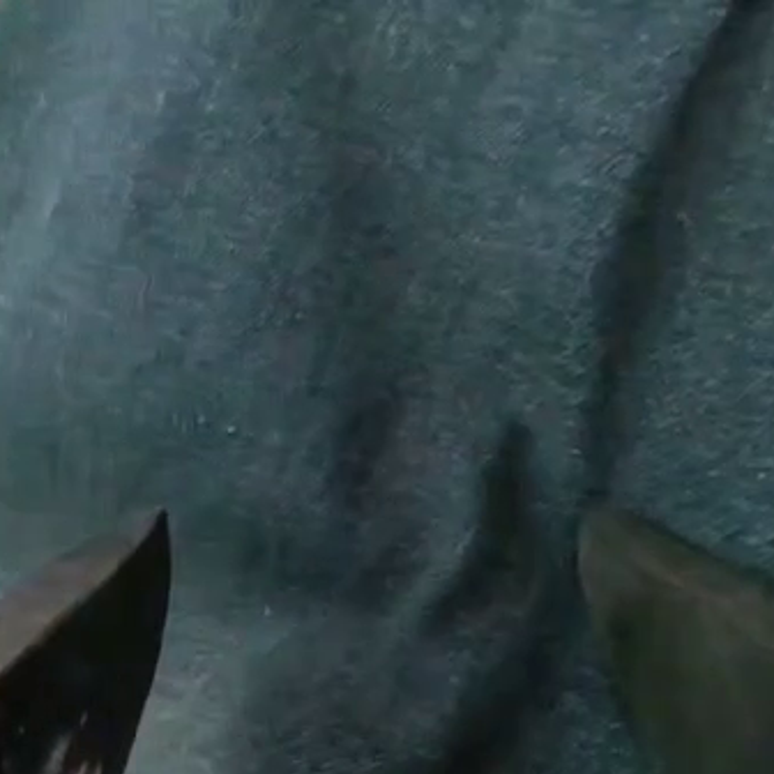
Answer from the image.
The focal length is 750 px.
the dark cloth at column 372, row 277 offset from fingertips along pointing direction: 2 cm
left-right and up-down from the gripper's centerline to the dark cloth at column 372, row 277: left 0 cm, up 4 cm
